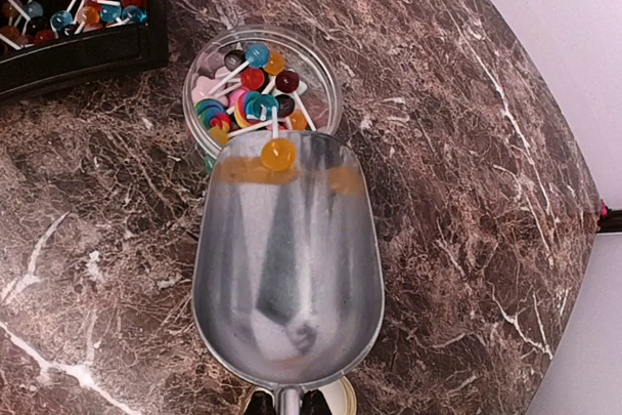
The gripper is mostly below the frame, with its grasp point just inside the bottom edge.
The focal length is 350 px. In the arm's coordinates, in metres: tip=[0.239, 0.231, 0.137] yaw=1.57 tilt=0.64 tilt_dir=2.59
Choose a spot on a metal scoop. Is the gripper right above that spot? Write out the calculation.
Metal scoop: at (289, 295)
Going straight down, the gripper lands at: (214, 326)
Gap right in the picture ≈ 0.005 m
Gap up in the picture ≈ 0.032 m
Picture right, in the arm's axes = (cos(yaw), sin(yaw)) = (cos(1.57), sin(1.57)) = (0.001, 1.000)
Picture up, in the arm's axes = (-sin(yaw), cos(yaw)) = (-1.000, 0.001)
Move = gap right * picture right + gap up * picture up = 0.005 * (0.001, 1.000) + 0.032 * (-1.000, 0.001) = (-0.032, 0.005) m
New position = tip + move = (0.239, 0.231) + (-0.032, 0.005) = (0.207, 0.236) m
Distance to move = sqrt((-0.032)^2 + 0.005^2) = 0.032 m
Lined up (within 0.02 m)? 0.032 >= 0.02, so no
